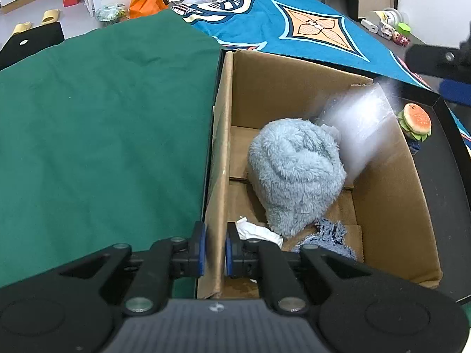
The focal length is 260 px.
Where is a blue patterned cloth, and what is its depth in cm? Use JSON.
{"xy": [289, 23], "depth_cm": 45.7}
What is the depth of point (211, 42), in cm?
39.1
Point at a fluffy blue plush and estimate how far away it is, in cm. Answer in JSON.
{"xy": [296, 170], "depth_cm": 17.6}
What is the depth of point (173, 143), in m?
0.279
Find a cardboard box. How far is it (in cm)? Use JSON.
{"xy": [391, 198], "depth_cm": 18.2}
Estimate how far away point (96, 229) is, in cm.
21.9
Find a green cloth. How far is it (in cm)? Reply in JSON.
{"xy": [72, 128], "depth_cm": 28.1}
